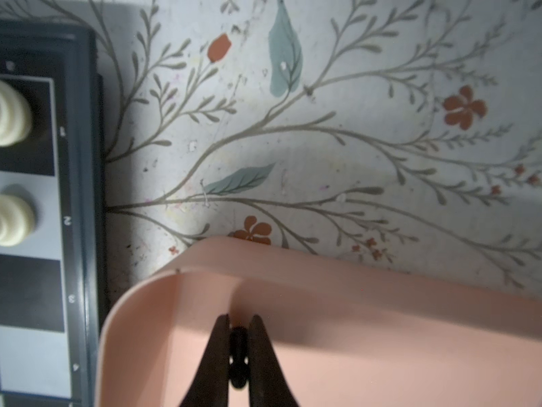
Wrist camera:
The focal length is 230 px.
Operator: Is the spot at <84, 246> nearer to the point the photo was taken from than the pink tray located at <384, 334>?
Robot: Yep.
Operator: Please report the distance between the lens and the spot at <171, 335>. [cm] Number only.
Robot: 10
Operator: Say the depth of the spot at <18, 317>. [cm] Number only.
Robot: 7
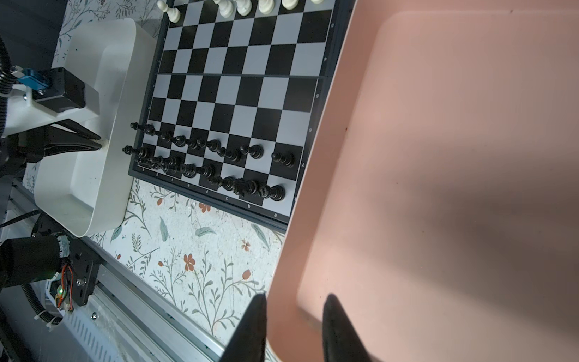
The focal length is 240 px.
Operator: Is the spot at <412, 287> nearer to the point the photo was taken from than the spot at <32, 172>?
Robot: Yep.
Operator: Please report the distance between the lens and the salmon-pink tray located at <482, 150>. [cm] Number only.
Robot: 15
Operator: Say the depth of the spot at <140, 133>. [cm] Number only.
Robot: 30
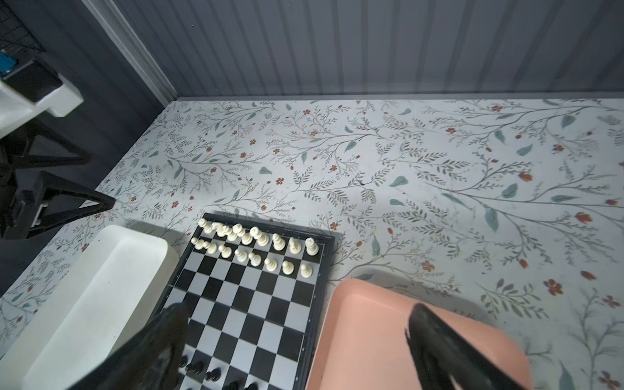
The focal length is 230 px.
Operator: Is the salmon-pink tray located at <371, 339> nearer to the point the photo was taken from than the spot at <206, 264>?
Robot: Yep.
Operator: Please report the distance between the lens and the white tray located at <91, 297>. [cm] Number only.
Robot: 39
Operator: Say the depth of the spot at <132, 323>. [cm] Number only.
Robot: 32
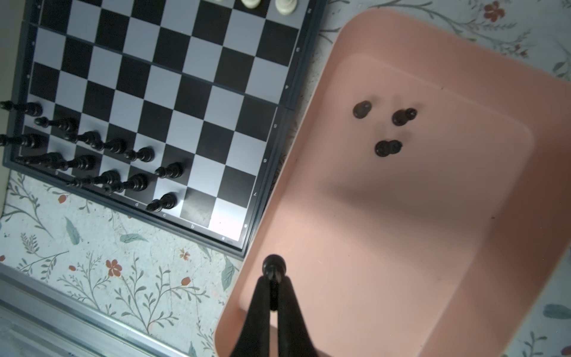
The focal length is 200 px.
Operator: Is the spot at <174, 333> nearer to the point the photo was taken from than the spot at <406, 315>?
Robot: Nope.
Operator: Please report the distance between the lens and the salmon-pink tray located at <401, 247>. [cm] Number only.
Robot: 17
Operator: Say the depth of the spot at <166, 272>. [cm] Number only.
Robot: 20
